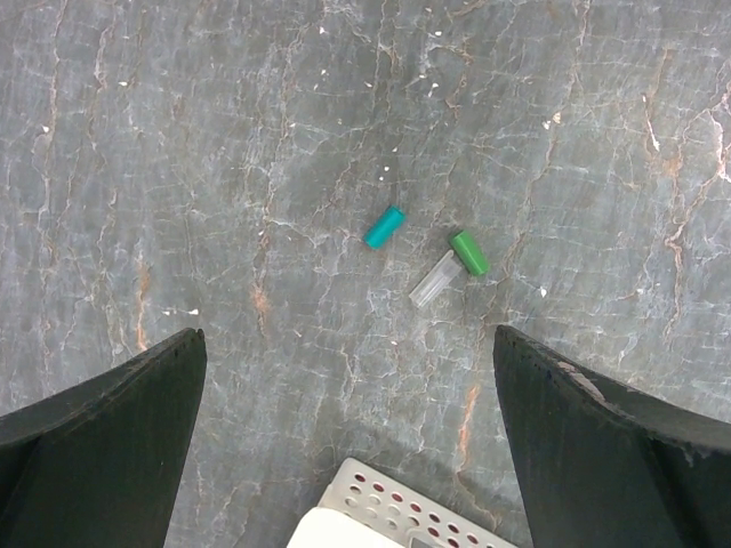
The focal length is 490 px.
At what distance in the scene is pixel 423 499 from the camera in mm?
361

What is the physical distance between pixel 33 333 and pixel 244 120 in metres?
0.268

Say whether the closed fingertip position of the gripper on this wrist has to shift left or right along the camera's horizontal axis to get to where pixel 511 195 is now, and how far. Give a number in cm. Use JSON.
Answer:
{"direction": "right", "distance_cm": 9.9}

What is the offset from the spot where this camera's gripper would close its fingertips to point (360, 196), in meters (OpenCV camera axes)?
(0.002, -0.072, 0.192)

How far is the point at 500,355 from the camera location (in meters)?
0.141

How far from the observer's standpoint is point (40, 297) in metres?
0.409

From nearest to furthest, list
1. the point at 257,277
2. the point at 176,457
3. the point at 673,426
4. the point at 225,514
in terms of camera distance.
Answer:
the point at 673,426, the point at 176,457, the point at 257,277, the point at 225,514

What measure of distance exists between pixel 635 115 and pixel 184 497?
443mm

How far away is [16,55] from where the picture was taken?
37.4cm

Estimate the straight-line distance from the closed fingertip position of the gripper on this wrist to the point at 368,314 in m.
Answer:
0.205

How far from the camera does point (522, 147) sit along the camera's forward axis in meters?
0.315

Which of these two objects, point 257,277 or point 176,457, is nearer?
point 176,457

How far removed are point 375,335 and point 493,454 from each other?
0.396 feet

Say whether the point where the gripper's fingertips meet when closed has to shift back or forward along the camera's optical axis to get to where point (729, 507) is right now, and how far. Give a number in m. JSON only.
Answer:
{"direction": "back", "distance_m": 0.092}

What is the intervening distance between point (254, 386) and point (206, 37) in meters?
0.258

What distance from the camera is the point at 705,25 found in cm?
28.4

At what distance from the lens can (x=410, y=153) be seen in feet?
1.079

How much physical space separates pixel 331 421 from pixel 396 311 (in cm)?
10.2

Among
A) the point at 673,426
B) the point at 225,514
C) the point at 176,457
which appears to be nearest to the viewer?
the point at 673,426

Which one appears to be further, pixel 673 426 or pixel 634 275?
pixel 634 275

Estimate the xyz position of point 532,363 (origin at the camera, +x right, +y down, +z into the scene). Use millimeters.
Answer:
(39, 21, 116)

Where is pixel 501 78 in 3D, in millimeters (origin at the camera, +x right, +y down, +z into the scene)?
(85, -122, 310)

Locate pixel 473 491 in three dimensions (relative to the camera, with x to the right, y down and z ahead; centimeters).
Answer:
(7.9, 16.0, 36.2)

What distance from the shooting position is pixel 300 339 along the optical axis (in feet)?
1.208

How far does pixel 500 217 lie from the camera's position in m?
0.325

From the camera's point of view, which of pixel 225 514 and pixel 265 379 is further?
pixel 225 514

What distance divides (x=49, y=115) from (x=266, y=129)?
182 mm
